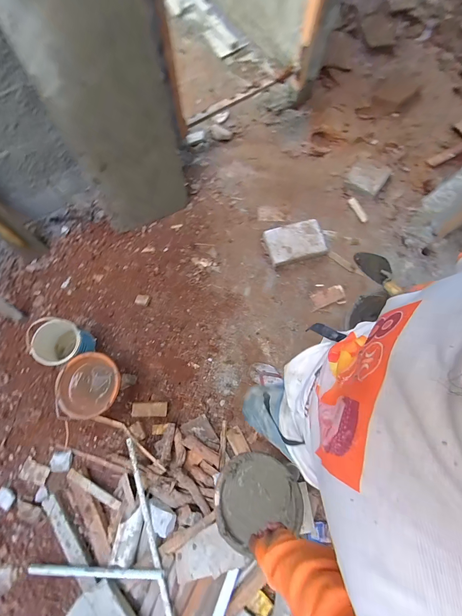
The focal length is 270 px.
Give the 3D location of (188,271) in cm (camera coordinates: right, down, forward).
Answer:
(-23.0, -19.9, 146.3)

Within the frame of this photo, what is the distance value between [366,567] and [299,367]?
412 mm

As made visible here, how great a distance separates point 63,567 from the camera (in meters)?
1.066

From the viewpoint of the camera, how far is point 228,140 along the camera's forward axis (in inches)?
71.39

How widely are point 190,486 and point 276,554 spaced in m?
0.746

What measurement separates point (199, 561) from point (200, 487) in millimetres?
237

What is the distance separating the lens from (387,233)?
163.6 cm

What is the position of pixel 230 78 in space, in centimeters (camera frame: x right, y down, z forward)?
(-0.1, -164.7, 191.9)

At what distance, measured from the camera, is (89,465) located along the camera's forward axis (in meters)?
1.191

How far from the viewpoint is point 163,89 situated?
4.322ft

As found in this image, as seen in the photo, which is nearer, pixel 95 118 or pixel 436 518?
pixel 436 518

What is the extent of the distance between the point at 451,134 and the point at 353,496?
2680 mm

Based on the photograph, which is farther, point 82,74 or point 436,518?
point 82,74

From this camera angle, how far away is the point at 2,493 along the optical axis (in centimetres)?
116.1

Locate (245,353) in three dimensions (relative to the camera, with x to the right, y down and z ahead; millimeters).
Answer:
(71, 234, 1363)

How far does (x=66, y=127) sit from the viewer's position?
3.557 ft

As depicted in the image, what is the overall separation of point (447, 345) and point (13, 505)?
5.479 ft

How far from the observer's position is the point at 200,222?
1.591 m

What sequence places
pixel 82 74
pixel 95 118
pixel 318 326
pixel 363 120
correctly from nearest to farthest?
pixel 318 326
pixel 82 74
pixel 95 118
pixel 363 120

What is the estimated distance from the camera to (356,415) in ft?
0.779

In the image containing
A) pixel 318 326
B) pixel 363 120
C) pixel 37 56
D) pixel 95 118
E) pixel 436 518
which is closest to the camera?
pixel 436 518

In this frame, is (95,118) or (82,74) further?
(95,118)

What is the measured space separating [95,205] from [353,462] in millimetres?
1916
